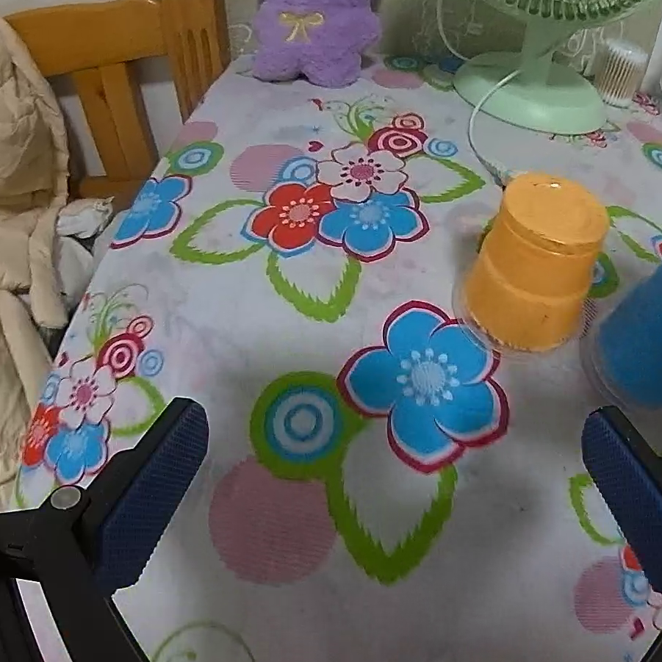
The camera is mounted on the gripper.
Splitting the image down the middle and listing items per half, on which half's list, left or right, does the orange cup at (531,275) not appear?
Left.
When the orange cup at (531,275) is dragged toward the photo's centre, which side of it leads, right or left?
Left.
